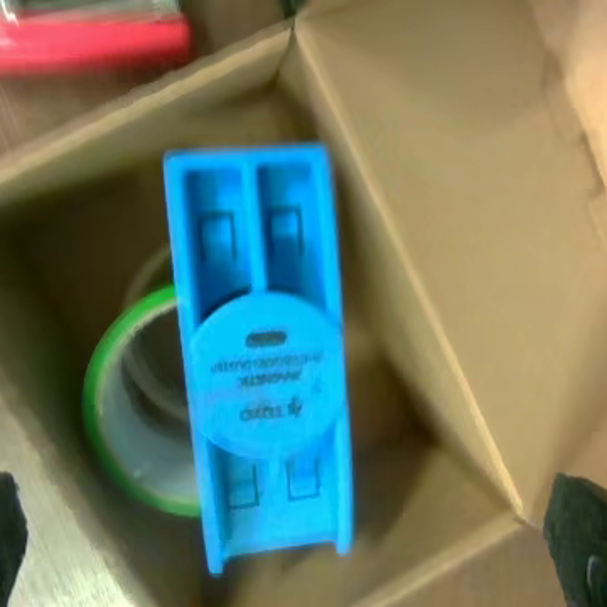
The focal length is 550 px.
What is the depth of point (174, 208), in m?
0.17
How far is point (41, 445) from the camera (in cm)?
17.5
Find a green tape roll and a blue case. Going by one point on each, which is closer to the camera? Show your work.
Green tape roll: at (144, 449), depth ≈ 22.0 cm
Blue case: at (252, 220), depth ≈ 17.2 cm
Compare the depths: 17.2 < 22.0
Closer to the camera: blue case
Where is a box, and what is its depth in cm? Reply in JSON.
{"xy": [552, 327], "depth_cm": 21.9}
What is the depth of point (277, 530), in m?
0.20
